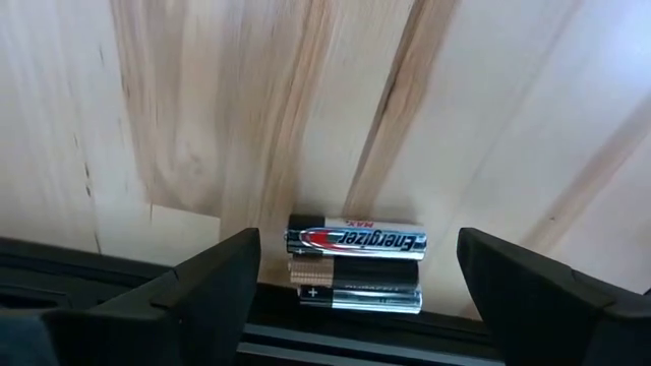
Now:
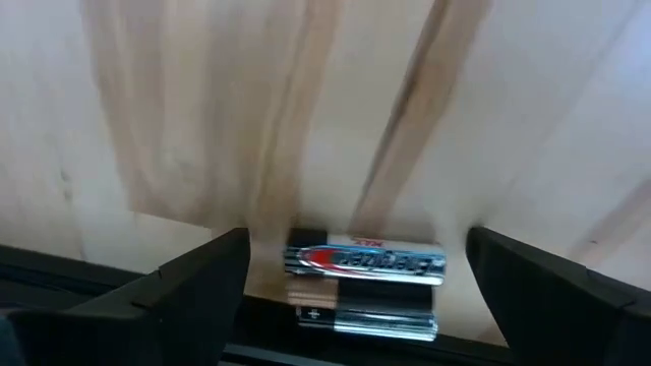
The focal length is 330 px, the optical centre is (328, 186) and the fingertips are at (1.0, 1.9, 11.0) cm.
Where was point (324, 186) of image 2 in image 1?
[320, 175]
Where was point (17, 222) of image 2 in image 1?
[41, 218]
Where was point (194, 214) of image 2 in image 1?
[204, 204]
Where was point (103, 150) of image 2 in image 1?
[124, 147]
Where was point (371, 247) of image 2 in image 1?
[363, 228]
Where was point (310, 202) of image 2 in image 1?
[308, 190]
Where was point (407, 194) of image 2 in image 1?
[391, 182]
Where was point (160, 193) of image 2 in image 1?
[173, 186]
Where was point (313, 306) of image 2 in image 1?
[313, 284]
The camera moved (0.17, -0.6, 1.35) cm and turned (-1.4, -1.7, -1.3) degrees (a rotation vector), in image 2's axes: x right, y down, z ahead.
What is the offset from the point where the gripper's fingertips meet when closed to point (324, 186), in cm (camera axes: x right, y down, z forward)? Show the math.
In image 1: (320, 175)
Lens distortion: small
Without the rotation = (320, 175) rotated by (1.4, 1.7, 1.3) degrees = (330, 167)
Shift in y = 167 − 186 = -19 px
Pixels from centre = 167 − 186 = -19 px
Depth = (focal length × move down − pixels from centre × move ahead) / shift = (330 × (-0.6) − (-19) × 1.35) / (-19) = (-198 − (-25.65)) / (-19) = -172.35 / (-19) = 9.1 cm
Right of the camera = (x − centre x) × depth / focal length = (324 − 328) × 9.1 / 330 = -0.1 cm
Down from the camera = (y − centre y) × depth / focal length = (186 − 186) × 9.1 / 330 = 0.0 cm
Offset = (right, down, depth) − fingertips = (-0.1, 0.0, 9.1) − (1.0, 1.9, 11.0) = (-1.1, -1.9, -1.9) cm
Between the fingers? no
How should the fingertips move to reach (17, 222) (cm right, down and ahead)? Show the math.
In image 1: (41, 218)
Lens distortion: small
Without the rotation = (41, 218) rotated by (1.4, 1.7, 1.3) degrees = (58, 203)
Shift in x = 58 − 17 = 41 px
Pixels from centre = 58 − 328 = -270 px
Depth = (focal length × move right − pixels from centre × move ahead) / shift = (330 × 0.17 − (-270) × 1.35) / 41 = (56.1 − (-364.5)) / 41 = 420.6 / 41 = 10.3 cm
Right of the camera = (x − centre x) × depth / focal length = (17 − 328) × 10.3 / 330 = -9.7 cm
Down from the camera = (y − centre y) × depth / focal length = (222 − 186) × 10.3 / 330 = 1.1 cm
Offset = (right, down, depth) − fingertips = (-9.7, 1.1, 10.3) − (1.0, 1.9, 11.0) = (-10.7, -0.8, -0.7) cm
Between the fingers? no
